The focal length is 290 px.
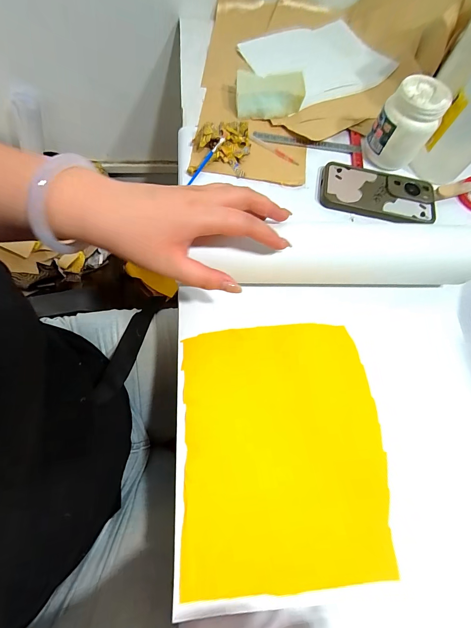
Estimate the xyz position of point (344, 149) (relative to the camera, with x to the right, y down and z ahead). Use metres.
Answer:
(0.168, -0.253, 0.441)

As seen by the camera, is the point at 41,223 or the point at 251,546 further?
the point at 251,546

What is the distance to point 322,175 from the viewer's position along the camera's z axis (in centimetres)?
41.6

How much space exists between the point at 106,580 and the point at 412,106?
682 millimetres

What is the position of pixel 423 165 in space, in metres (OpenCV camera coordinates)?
(0.286, -0.226, 0.435)

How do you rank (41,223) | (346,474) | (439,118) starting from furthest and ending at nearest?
(439,118), (346,474), (41,223)

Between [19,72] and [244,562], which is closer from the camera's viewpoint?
[244,562]

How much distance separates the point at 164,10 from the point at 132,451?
81.2 cm

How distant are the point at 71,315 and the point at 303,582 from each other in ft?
1.610

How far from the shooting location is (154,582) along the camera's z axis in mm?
336

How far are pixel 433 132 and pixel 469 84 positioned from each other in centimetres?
5.7

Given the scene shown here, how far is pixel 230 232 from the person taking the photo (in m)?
0.250

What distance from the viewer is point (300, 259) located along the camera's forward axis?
0.309 m

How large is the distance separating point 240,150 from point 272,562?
482 millimetres

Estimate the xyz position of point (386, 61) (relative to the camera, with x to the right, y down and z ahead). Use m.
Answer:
(0.265, -0.444, 0.503)

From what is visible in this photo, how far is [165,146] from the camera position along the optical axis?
0.703 metres

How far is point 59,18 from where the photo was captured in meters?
0.723

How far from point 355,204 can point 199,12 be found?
0.513 meters

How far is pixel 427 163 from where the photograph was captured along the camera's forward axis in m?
0.432

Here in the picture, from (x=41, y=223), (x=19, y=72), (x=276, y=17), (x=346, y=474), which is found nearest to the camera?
(x=41, y=223)

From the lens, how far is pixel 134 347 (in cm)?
42.9

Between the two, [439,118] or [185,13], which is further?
[185,13]

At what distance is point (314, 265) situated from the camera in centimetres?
32.1
